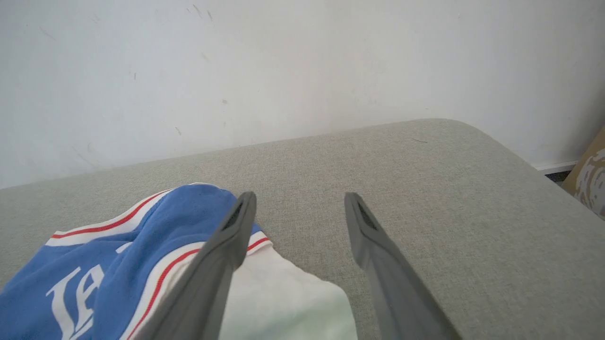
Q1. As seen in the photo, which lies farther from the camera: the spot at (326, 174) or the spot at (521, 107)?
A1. spot at (521, 107)

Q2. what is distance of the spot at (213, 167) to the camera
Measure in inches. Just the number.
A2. 14.0

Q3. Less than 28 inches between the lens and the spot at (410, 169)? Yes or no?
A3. Yes.

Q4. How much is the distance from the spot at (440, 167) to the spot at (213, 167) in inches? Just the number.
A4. 12.5

